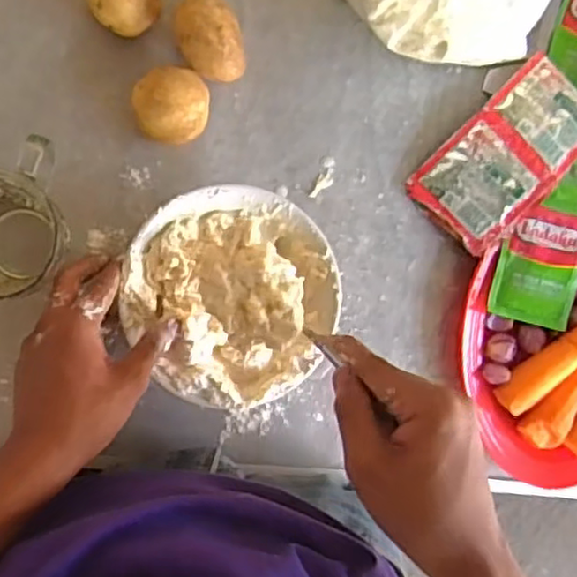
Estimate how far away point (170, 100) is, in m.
0.477
